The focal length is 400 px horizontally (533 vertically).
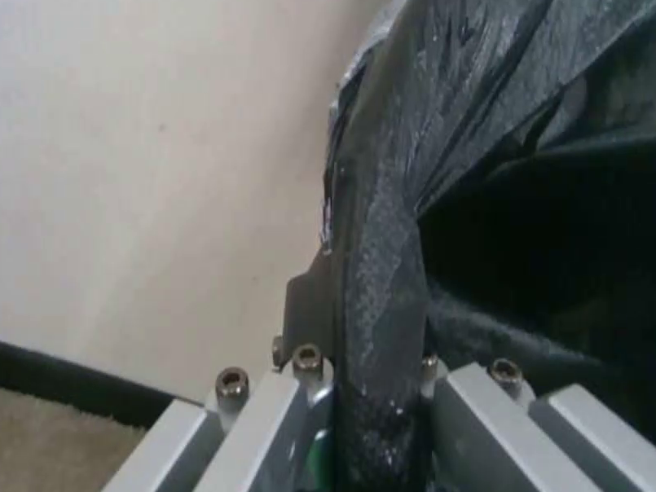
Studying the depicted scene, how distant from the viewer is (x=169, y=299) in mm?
456

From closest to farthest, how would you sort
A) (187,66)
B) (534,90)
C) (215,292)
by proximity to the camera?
1. (534,90)
2. (187,66)
3. (215,292)

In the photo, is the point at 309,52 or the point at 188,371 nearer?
the point at 309,52

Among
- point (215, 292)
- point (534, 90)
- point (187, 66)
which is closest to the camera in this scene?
point (534, 90)

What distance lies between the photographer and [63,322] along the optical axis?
0.436 m

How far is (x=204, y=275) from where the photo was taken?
1.473 ft

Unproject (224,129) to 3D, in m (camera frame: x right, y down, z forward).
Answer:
(-0.098, -0.083, 0.370)

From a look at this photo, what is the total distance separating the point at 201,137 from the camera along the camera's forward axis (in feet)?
1.216

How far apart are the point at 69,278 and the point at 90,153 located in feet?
0.406

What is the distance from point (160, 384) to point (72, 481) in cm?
12.5

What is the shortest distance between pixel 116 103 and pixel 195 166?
81mm

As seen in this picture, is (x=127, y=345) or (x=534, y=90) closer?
(x=534, y=90)

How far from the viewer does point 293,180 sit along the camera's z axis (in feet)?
1.335

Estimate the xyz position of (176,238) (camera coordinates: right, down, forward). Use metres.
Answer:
(-0.163, -0.006, 0.420)

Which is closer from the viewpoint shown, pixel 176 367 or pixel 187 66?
pixel 187 66

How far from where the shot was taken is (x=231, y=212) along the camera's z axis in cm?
41.5

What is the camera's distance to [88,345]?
45.8 cm

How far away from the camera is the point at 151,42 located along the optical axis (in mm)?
323

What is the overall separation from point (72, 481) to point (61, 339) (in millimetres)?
134

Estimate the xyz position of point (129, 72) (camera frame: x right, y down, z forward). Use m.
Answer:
(-0.171, -0.112, 0.332)

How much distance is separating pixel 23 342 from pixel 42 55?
258mm

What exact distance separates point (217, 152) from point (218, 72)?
61mm

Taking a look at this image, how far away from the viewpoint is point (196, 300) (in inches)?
18.27
